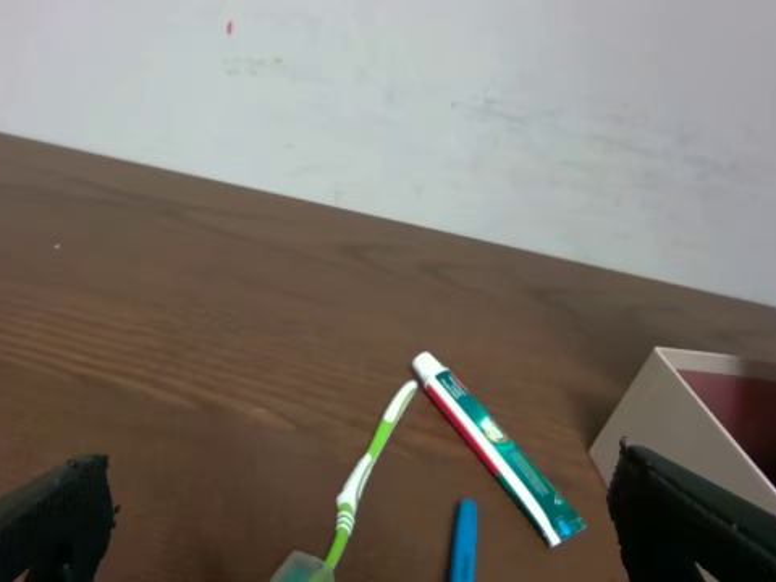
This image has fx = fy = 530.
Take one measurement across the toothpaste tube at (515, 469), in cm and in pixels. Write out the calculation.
Actual size ≈ 14.3 cm
Endpoints: (422, 354), (569, 537)
Size in the image = sqrt((569 - 422)^2 + (537 - 354)^2) = 235 px
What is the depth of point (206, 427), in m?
0.309
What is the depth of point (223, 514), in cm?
26.4
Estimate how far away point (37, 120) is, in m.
0.615
